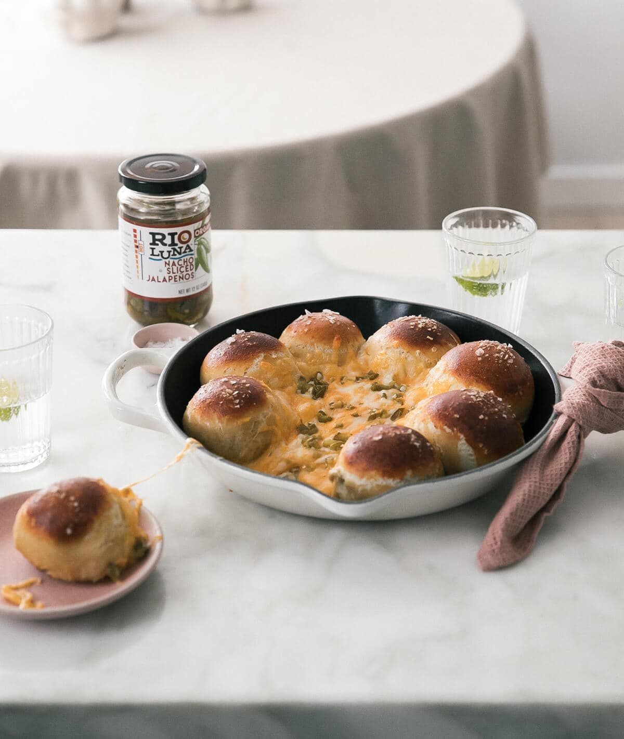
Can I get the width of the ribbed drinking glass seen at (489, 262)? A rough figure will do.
My estimate is 7 centimetres.

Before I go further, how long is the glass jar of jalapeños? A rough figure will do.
13 centimetres or so.

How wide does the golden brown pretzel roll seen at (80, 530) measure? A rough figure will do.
Maybe 8 centimetres.

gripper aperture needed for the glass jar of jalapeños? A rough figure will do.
Maybe 7 centimetres.

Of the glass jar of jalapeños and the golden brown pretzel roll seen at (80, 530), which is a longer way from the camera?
The glass jar of jalapeños, by depth.

